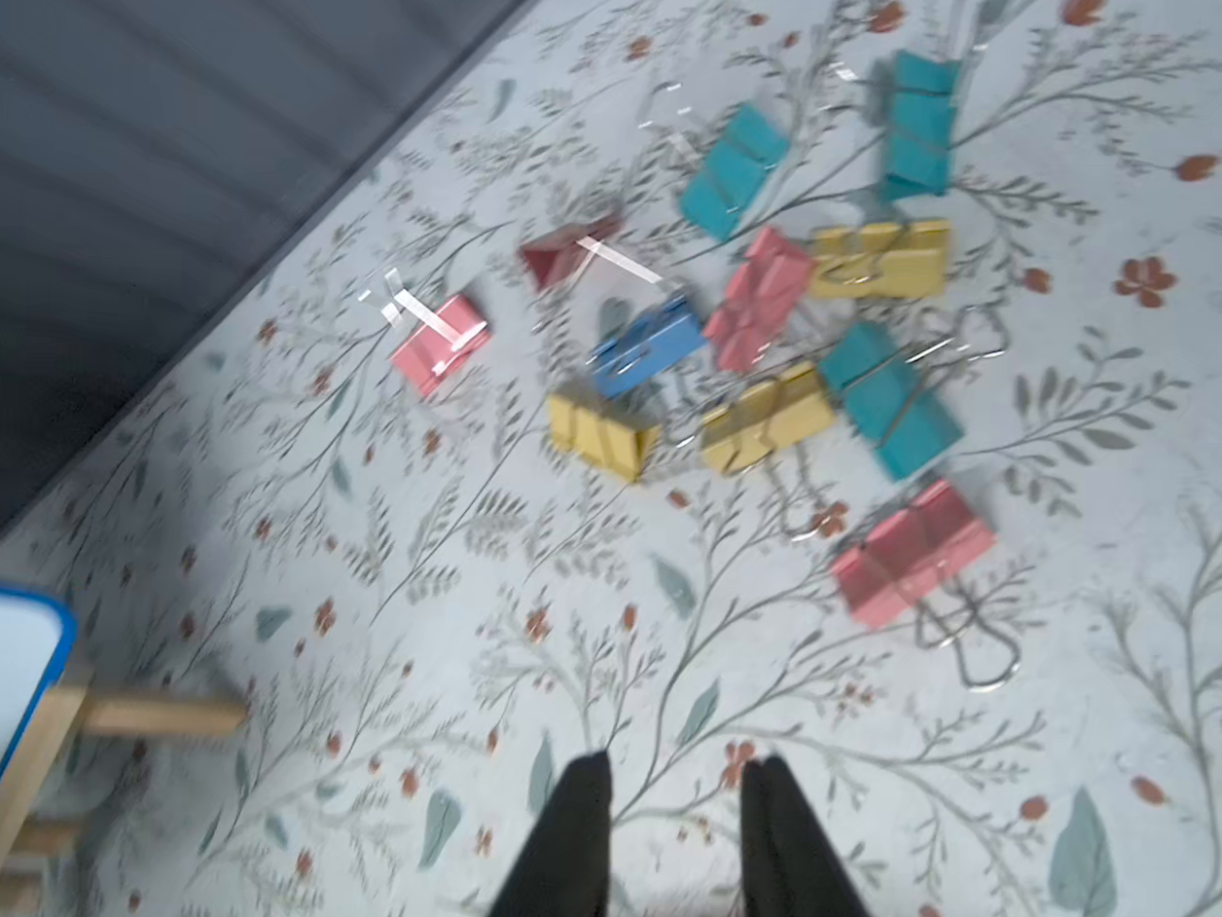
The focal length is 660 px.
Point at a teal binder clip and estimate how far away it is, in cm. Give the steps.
Location: (920, 110)
Edge pixels: (915, 195), (926, 60)
Span in pixels = sqrt((926 - 915)**2 + (195 - 60)**2) = 135 px
Physical span ~ 5.2 cm
Distance = focal length * physical span / span in pixels = 660 * 5.2 / 135 = 25.4 cm
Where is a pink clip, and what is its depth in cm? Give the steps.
Location: (934, 536)
Edge pixels: (846, 602), (971, 509)
Span in pixels = sqrt((971 - 846)**2 + (602 - 509)**2) = 156 px
Physical span ~ 5.1 cm
Distance = focal length * physical span / span in pixels = 660 * 5.1 / 156 = 21.6 cm
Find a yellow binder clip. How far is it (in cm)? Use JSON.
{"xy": [590, 431], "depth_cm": 28.8}
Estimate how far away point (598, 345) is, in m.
0.318
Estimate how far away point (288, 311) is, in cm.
44.0
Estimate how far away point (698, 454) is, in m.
0.280
